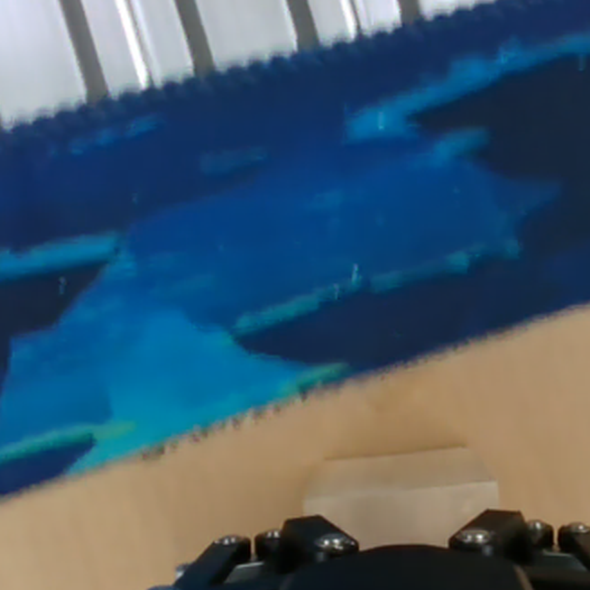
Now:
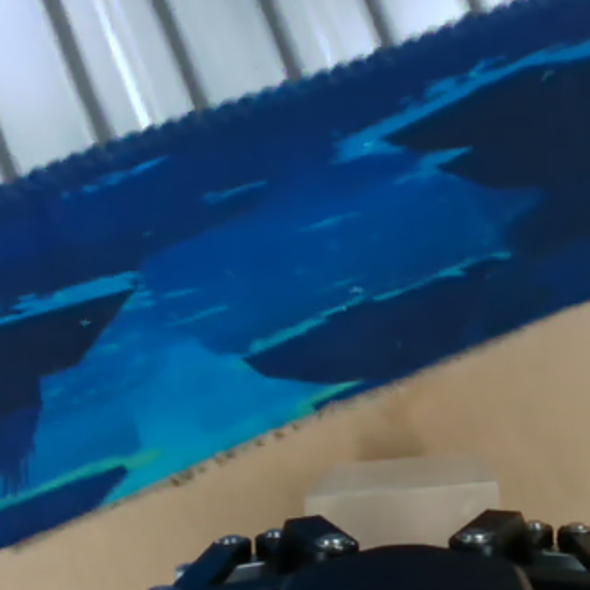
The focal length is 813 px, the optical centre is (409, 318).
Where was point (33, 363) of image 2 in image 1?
[4, 323]
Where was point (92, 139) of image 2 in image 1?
[85, 94]
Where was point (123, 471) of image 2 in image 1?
[91, 441]
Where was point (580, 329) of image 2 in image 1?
[585, 332]
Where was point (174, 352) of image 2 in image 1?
[155, 323]
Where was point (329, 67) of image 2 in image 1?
[350, 37]
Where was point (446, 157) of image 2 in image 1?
[463, 142]
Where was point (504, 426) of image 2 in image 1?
[497, 428]
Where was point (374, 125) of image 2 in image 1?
[390, 102]
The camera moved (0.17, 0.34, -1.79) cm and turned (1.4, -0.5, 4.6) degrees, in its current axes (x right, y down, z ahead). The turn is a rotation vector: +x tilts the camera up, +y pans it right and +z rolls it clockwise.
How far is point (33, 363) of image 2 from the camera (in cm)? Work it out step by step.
Match in image 1: (4, 323)
Lens distortion: small
With the camera's turn undone = (4, 323) rotated by (-1.4, 0.5, -4.6) degrees = (15, 375)
Disparity in x = 15 − 33 = -18 px
Pixels from centre = 15 − 409 = -394 px
Depth = (focal length × move right − pixels from centre × move ahead) ÷ disparity = (813 × 0.17 − (-394) × (-1.79)) ÷ (-18) = (138.21 − 705.26) ÷ (-18) = -567.05 ÷ (-18) = 31.5 cm
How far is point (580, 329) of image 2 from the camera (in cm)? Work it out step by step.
Match in image 1: (585, 332)
Lens distortion: small
With the camera's turn undone = (585, 332) rotated by (-1.4, 0.5, -4.6) degrees = (594, 337)
Disparity in x = 594 − 580 = 14 px
Pixels from centre = 594 − 409 = 185 px
Depth = (focal length × move right − pixels from centre × move ahead) ÷ disparity = (813 × 0.17 − 185 × (-1.79)) ÷ 14 = (138.21 − (-331.15)) ÷ 14 = 469.36 ÷ 14 = 33.5 cm
